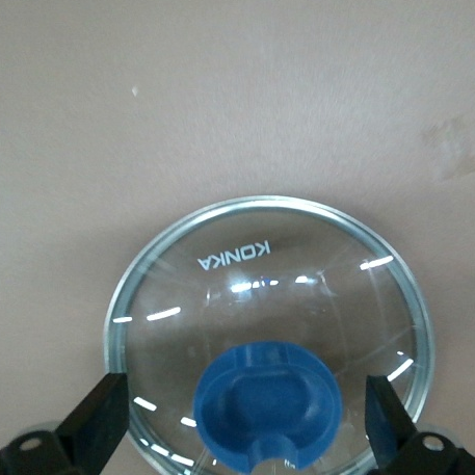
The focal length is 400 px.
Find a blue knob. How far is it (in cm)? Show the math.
Location: (268, 405)
Edges: (193, 412), (341, 401)
Size in the image = √((341 − 193)² + (412 − 401)²) = 148 px
Real size ≈ 6.0 cm
Distance from the camera = focal length × real size / size in the image = 400 × 6.0 / 148 = 16.2 cm
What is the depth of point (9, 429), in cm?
22.3
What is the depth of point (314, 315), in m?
0.213
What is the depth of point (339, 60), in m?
0.200
